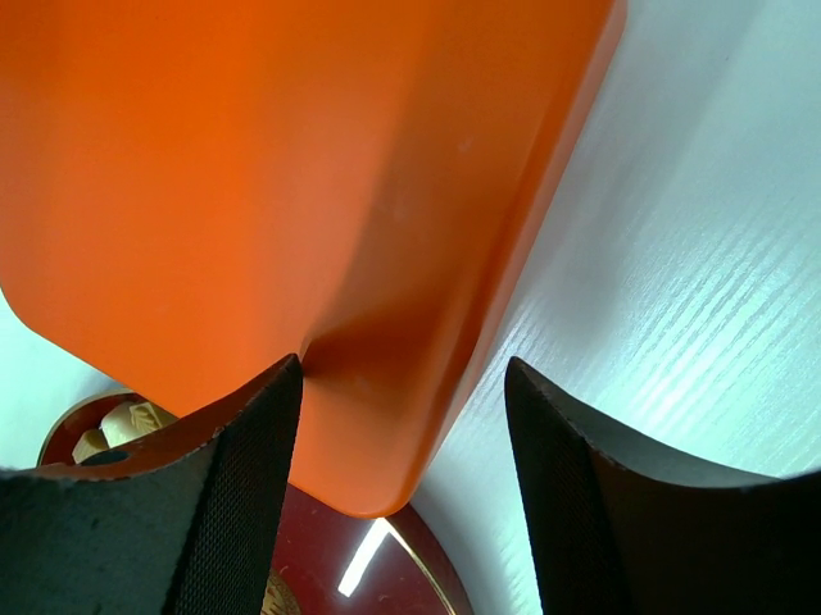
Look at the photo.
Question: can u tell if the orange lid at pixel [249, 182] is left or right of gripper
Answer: left

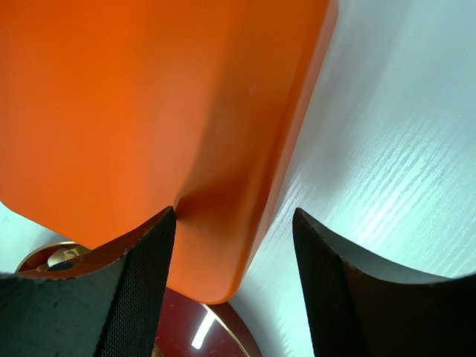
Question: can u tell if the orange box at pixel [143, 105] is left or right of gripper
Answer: left

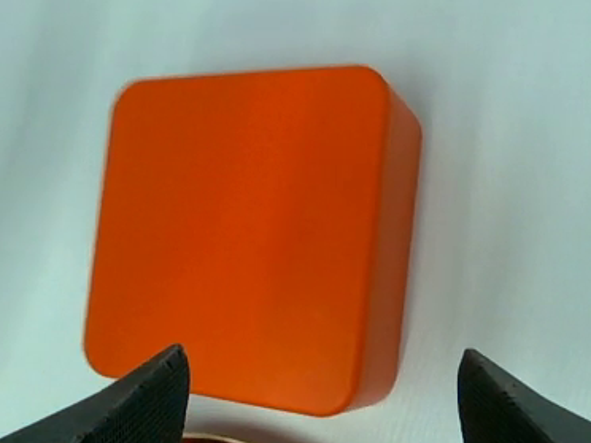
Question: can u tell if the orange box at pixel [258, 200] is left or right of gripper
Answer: left

